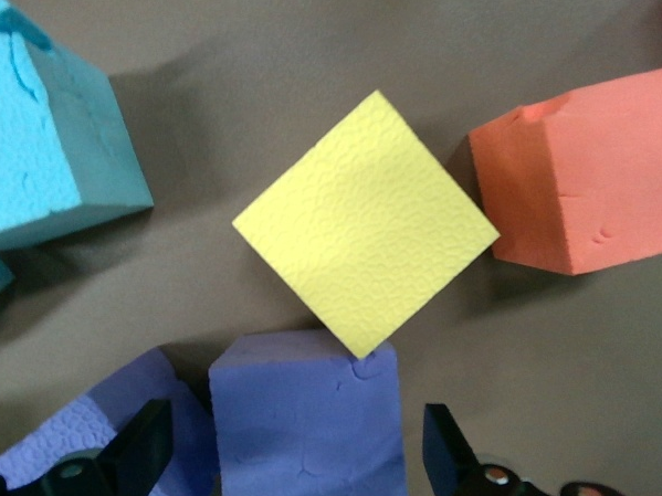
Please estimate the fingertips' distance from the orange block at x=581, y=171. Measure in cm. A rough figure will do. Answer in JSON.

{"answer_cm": 13}

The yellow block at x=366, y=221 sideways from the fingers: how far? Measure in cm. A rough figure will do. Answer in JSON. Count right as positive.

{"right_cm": 2}

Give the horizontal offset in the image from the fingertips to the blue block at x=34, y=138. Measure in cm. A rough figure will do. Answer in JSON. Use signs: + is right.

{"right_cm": -8}

